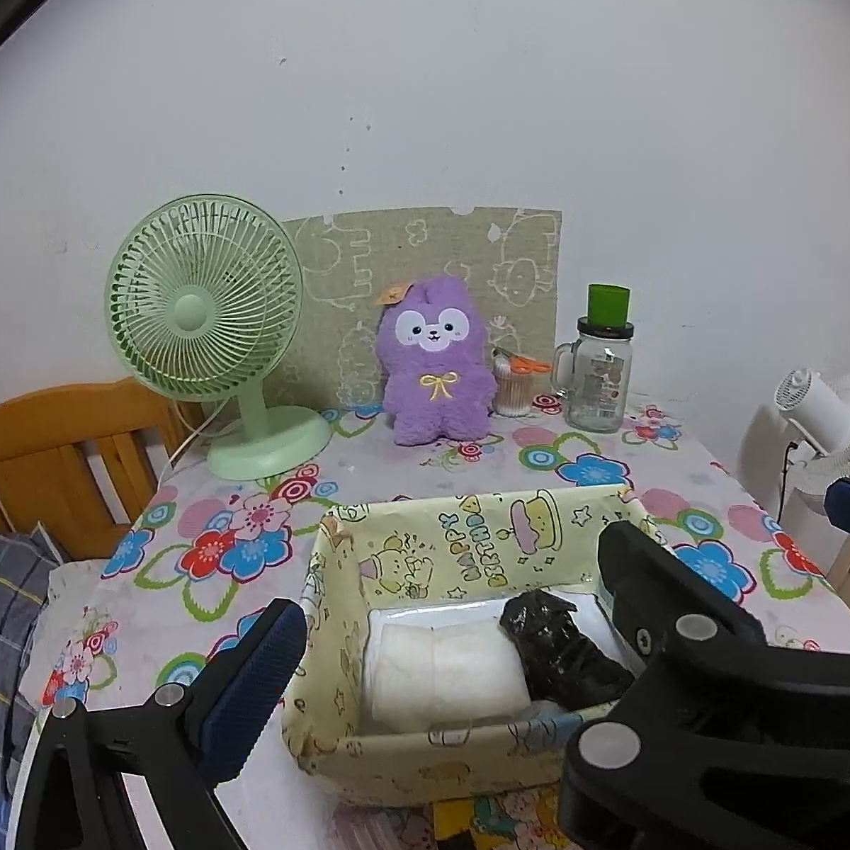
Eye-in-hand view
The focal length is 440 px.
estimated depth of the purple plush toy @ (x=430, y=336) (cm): 50.0
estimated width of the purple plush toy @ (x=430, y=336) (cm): 12.2
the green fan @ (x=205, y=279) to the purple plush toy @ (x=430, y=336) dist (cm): 27.1
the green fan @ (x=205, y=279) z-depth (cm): 30.1
